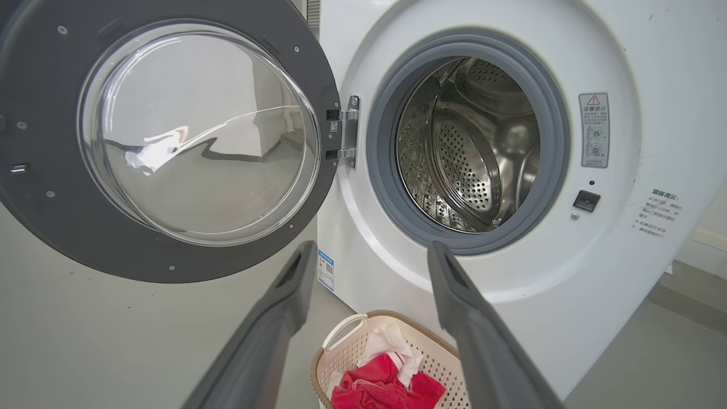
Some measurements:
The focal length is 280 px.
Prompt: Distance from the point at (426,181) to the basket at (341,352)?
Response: Going straight from the basket at (341,352) to the point at (426,181) covers 21.4 inches.

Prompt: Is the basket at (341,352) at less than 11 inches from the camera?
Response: no

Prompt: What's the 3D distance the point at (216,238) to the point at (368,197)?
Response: Taking depth into account, the point at (216,238) and the point at (368,197) are 11.9 inches apart.

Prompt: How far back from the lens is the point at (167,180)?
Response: The point at (167,180) is at a depth of 16.1 inches.

